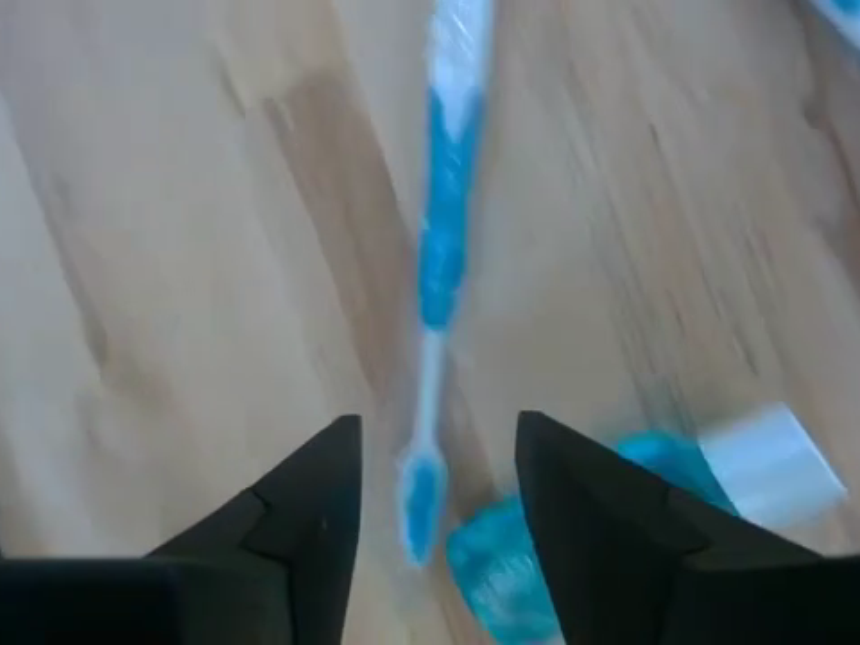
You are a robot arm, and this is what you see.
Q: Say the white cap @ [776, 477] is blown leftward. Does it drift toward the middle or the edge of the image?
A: The middle.
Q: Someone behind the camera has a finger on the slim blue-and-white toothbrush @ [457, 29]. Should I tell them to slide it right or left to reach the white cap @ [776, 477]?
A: Right.
